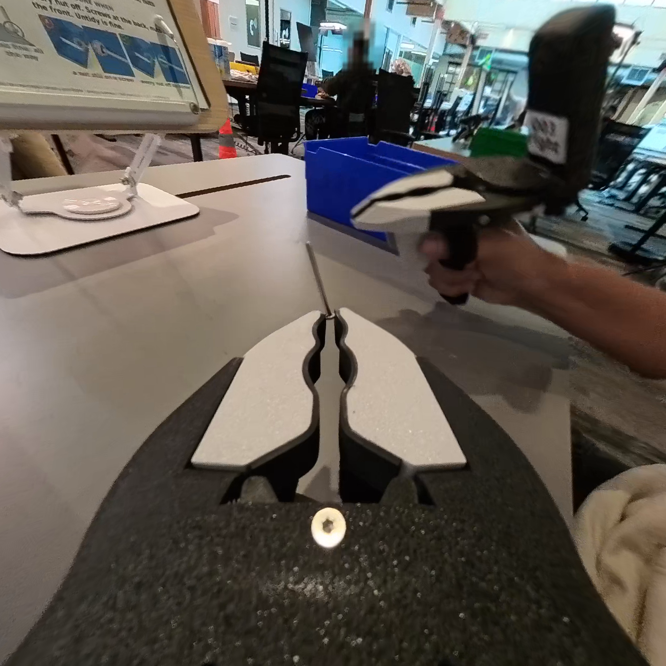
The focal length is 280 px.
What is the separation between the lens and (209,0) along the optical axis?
411.3cm

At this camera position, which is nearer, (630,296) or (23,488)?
(23,488)

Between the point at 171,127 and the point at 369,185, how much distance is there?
10.01 inches

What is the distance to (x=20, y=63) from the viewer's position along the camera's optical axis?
0.231m

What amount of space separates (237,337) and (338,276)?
15.5 cm

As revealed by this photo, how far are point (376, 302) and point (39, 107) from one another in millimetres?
337

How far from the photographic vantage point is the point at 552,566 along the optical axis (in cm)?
4.8

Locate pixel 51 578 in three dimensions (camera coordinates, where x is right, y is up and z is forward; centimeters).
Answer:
(-12.5, -10.8, 12.3)

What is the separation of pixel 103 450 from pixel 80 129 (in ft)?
0.969

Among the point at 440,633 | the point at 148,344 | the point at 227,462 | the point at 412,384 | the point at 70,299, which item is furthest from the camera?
the point at 70,299

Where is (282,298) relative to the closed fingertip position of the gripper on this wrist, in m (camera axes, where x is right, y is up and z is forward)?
(-0.052, 0.027, 0.155)

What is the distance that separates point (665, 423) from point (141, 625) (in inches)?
76.94

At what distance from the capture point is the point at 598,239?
310.9cm

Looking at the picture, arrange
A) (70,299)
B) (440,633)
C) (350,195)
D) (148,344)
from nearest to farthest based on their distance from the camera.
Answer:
(440,633) < (148,344) < (70,299) < (350,195)

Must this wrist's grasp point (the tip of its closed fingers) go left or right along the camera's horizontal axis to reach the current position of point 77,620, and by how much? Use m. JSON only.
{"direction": "left", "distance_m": 0.037}

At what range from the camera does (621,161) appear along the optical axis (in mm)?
3264

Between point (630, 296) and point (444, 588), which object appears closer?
point (444, 588)

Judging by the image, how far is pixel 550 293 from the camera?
0.833ft

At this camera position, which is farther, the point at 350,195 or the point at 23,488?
the point at 350,195

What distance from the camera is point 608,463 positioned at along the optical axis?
1.249ft

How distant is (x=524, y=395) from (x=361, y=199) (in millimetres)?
342

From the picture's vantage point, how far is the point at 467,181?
22.7 centimetres

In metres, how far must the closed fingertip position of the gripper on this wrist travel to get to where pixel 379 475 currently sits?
0.088

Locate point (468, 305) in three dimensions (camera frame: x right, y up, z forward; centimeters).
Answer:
(16.8, 3.5, 34.6)

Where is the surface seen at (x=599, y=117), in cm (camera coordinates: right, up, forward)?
(17.3, 14.0, 18.2)

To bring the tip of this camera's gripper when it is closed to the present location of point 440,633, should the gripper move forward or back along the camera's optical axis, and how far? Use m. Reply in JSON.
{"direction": "back", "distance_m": 0.105}

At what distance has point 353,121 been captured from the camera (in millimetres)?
3349
